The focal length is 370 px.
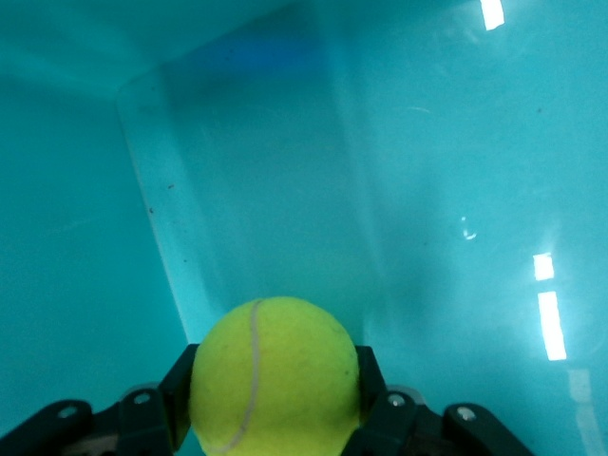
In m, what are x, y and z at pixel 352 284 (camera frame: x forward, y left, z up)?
(0.168, -0.021, -0.025)

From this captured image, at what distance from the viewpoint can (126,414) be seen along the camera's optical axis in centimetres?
10.5

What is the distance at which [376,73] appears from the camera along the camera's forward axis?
0.150 meters

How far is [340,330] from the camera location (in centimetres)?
14.5

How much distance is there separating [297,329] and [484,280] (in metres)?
0.080

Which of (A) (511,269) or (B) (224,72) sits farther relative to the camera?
(B) (224,72)

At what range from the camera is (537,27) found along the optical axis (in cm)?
13.0

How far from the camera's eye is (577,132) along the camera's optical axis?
132 millimetres

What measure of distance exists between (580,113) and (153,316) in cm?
20.4

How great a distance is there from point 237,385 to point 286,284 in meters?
0.062

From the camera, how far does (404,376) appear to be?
0.169 m

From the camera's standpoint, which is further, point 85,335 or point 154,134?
point 154,134

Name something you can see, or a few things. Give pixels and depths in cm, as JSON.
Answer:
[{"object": "tennis ball", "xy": [274, 375], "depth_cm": 12.6}]

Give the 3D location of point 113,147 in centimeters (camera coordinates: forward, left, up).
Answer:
(18.5, 9.7, 4.1)

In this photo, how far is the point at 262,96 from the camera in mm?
166

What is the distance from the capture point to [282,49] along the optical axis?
0.159 meters

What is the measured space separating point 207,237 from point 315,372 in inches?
3.68

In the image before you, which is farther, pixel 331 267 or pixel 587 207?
pixel 331 267
